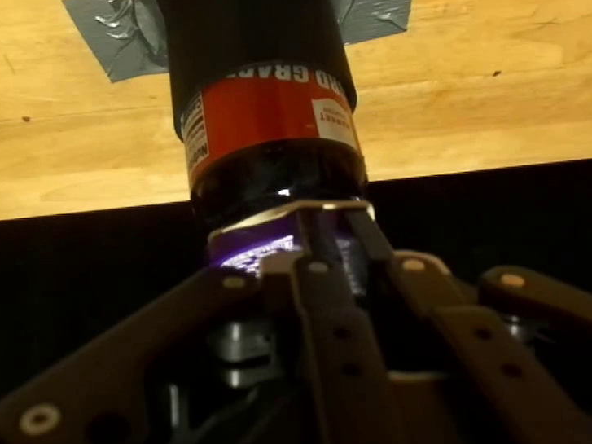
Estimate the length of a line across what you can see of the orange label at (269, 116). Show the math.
Real size ≈ 6.5 cm
Edge pixels: (181, 131), (348, 103)
Size in pixels = √((348 − 181)² + (131 − 103)²) = 169 px
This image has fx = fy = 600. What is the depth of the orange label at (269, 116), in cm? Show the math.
Distance = focal length × real size / size in pixels = 600 × 6.5 / 169 = 23.1 cm
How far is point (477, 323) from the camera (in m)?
0.100
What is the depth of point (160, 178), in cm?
46.5
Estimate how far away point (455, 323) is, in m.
0.100
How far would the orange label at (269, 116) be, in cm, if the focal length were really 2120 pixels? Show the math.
Distance = focal length × real size / size in pixels = 2120 × 6.5 / 169 = 81.5 cm
